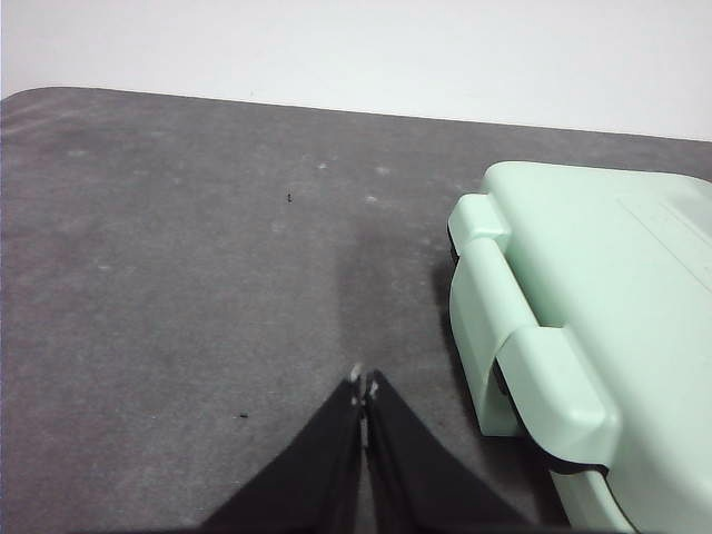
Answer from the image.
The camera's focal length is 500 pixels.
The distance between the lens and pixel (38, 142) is 492mm.
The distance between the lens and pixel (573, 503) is 195mm.
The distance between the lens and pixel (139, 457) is 227mm.
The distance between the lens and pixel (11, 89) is 639mm.
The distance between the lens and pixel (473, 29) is 637mm.
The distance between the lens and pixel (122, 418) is 243mm.
